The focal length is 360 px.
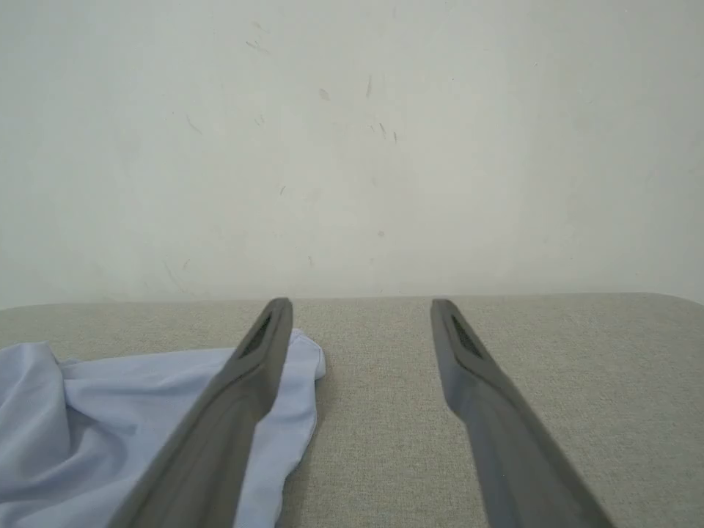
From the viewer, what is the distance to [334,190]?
0.569 m

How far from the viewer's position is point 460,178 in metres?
0.541

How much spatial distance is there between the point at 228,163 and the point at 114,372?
1.150 ft

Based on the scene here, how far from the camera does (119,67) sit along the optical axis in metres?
0.508

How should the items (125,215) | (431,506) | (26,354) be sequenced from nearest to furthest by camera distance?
(431,506), (26,354), (125,215)

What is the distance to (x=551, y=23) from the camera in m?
0.432

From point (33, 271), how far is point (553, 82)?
0.959m

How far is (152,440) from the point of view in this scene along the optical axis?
27.3 cm

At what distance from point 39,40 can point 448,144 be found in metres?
0.601

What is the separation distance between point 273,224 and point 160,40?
0.297 m

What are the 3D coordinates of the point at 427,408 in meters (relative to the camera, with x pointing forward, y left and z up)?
(0.306, -0.065, -0.124)

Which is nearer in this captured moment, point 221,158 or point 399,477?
point 399,477

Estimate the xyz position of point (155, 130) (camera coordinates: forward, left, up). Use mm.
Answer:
(549, 296, 201)

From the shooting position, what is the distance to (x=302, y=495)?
0.816ft

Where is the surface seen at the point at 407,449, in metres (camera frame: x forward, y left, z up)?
(0.273, -0.042, -0.141)

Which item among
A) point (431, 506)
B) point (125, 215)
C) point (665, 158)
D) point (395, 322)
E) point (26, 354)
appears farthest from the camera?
point (125, 215)

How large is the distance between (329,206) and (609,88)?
423 mm

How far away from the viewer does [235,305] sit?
50.5cm

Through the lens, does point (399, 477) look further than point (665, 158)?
No

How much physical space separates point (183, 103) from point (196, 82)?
38 mm

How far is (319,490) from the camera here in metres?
0.250

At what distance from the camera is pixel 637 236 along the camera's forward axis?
0.558 metres

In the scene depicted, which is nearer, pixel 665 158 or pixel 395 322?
pixel 395 322
